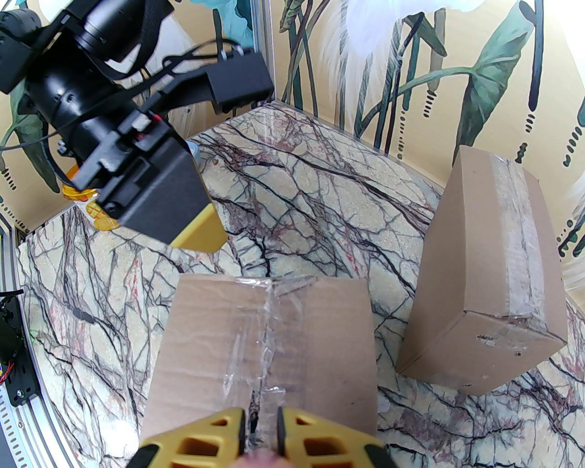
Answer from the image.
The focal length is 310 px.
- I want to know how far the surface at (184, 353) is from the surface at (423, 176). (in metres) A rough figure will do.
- That's roughly 0.53 m.
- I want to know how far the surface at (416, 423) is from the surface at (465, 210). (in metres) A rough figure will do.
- That's roughly 0.23 m.
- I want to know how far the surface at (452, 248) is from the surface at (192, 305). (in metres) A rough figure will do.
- That's roughly 0.23 m.
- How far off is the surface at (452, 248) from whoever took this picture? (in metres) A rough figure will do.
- About 0.25 m.
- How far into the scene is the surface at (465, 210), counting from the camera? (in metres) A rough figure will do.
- The depth is 0.23 m.
